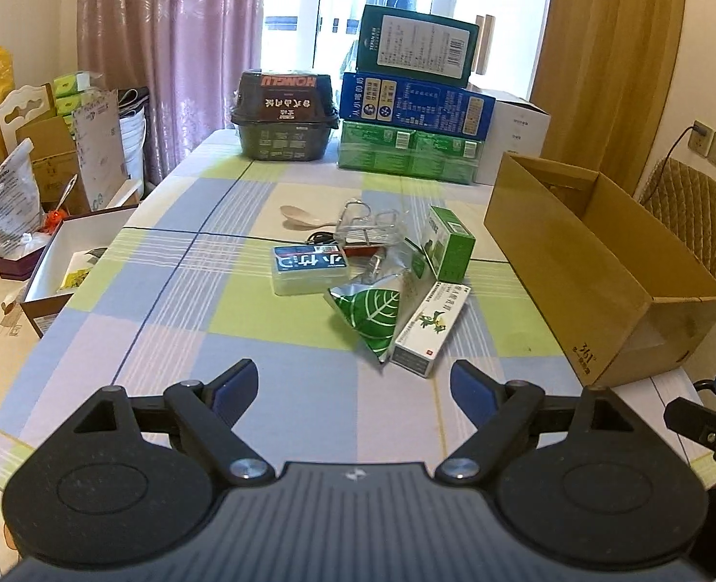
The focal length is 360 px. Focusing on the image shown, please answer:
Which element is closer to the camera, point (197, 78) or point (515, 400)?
point (515, 400)

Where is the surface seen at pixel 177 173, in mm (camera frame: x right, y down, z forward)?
(-330, -212, 578)

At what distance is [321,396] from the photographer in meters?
0.294

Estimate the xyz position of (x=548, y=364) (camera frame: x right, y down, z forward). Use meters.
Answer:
(0.206, 0.080, 0.347)

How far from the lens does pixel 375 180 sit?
2.085 feet

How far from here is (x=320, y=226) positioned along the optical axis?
19.50 inches

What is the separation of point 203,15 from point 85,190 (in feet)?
3.062

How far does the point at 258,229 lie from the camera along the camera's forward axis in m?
0.478

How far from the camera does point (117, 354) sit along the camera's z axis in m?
0.287

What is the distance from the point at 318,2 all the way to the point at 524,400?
1854 millimetres

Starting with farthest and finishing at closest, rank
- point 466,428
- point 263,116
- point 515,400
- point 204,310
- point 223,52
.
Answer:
point 223,52 > point 263,116 > point 204,310 > point 466,428 > point 515,400

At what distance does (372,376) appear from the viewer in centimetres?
31.7

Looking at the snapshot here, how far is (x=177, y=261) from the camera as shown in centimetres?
40.5

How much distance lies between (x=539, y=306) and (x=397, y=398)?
0.762ft

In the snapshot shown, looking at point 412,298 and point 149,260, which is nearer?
point 412,298

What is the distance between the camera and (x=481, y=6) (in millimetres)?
905

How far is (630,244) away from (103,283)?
0.745 metres

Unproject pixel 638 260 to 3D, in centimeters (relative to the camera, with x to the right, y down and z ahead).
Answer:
(43.4, -4.2, 43.6)

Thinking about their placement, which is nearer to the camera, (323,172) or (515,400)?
(515,400)

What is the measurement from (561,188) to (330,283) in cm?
42.4

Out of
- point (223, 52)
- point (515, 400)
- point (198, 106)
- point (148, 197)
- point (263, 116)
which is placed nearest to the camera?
point (515, 400)

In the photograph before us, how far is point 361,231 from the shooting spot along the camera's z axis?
414mm

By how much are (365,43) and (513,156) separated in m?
0.309
